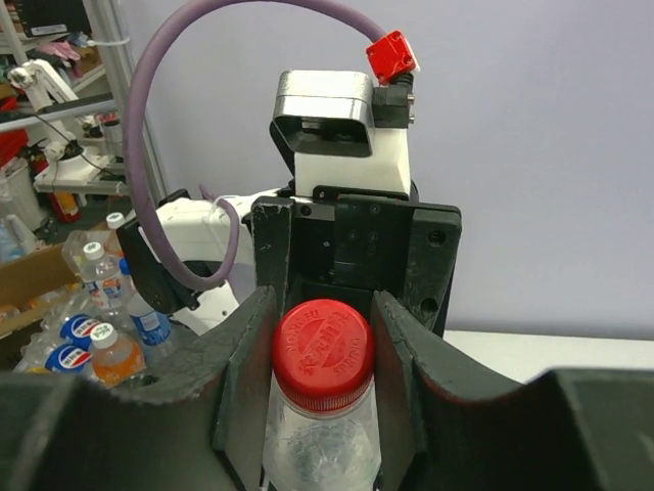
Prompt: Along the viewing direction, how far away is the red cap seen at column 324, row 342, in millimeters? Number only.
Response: 127

